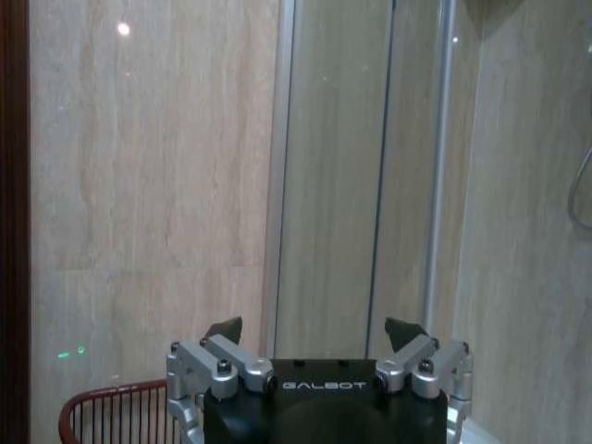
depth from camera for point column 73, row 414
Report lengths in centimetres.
62.4 cm

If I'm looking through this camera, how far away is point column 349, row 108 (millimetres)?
561 mm

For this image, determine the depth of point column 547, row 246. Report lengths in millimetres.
955 mm

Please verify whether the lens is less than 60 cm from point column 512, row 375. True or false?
false

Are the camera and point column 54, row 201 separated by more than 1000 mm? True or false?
false

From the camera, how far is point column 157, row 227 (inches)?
27.3 in

